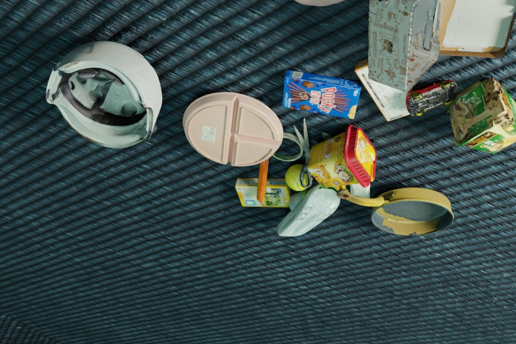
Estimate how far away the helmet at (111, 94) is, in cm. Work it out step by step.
Endpoints: (46, 94), (162, 94)
Actual size ~ 24.3 cm
Size in pixels = 162 - 46 = 116 px
Focal length ~ 510 px
Distance = focal length * actual size / size in pixels = 510 * 24.3 / 116 = 106.8 cm
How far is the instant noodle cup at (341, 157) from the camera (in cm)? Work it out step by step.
Endpoints: (307, 163), (376, 163)
Actual size ~ 15.3 cm
Size in pixels = 376 - 307 = 69 px
Distance = focal length * actual size / size in pixels = 510 * 15.3 / 69 = 113.1 cm
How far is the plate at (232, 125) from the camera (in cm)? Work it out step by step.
Endpoints: (183, 129), (283, 129)
Actual size ~ 22.4 cm
Size in pixels = 283 - 183 = 100 px
Distance = focal length * actual size / size in pixels = 510 * 22.4 / 100 = 114.2 cm
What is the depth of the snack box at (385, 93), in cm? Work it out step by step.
Endpoints: (365, 59), (402, 117)
Actual size ~ 13.8 cm
Size in pixels = sqrt((402 - 365)**2 + (117 - 59)**2) = 69 px
Distance = focal length * actual size / size in pixels = 510 * 13.8 / 69 = 102.0 cm
